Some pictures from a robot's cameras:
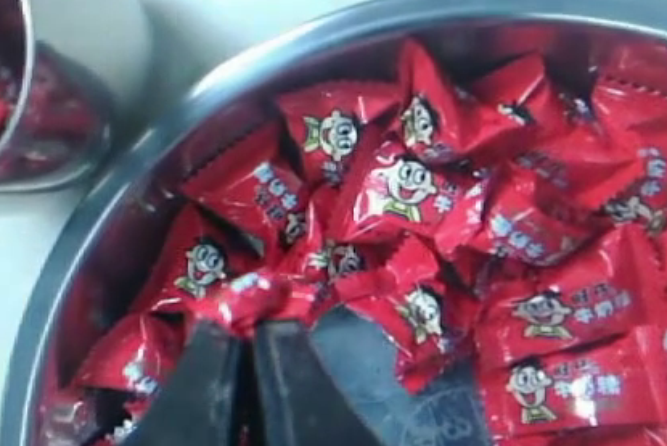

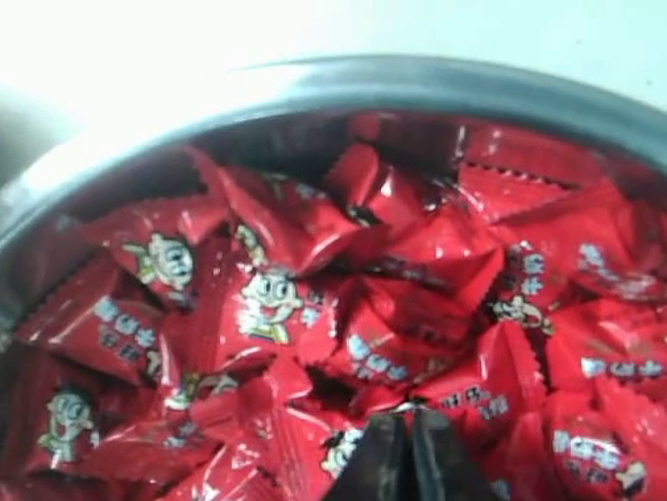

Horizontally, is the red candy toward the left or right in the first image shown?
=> Right.
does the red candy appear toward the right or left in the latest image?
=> Left.
